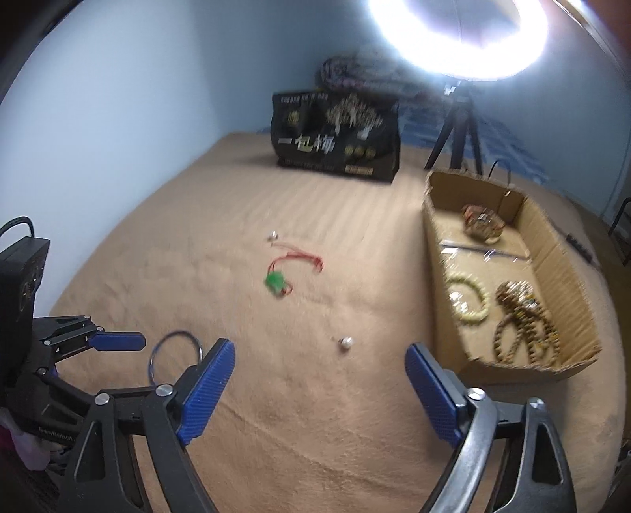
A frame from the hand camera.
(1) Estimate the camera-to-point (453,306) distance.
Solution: Roughly 5.6in.
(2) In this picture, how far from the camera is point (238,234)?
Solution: Roughly 12.5in.
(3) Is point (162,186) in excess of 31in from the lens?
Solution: No.
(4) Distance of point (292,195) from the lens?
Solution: Roughly 14.6in.
